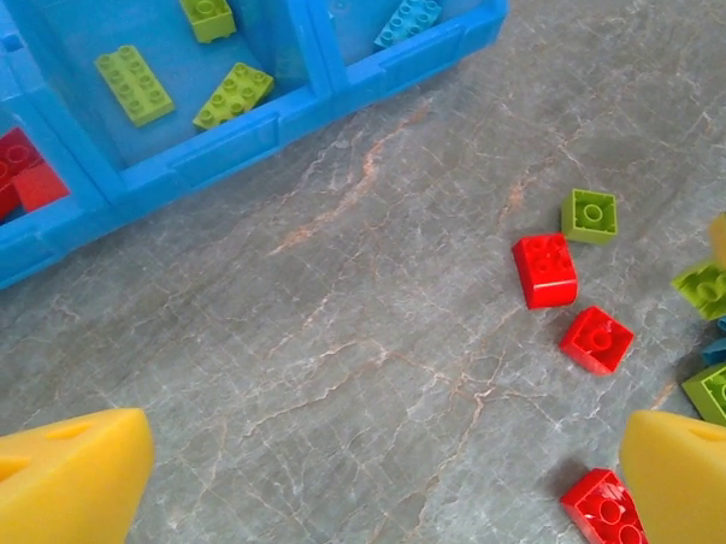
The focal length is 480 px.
Input: aim check on the tray at (x=397, y=72), tolerance 2 centimetres
Answer yes or no.
Output: no
Input: I need the approach-axis distance from the fingertips to the tray at (x=397, y=72). (Unit: cm)
Output: 29.1 centimetres more.
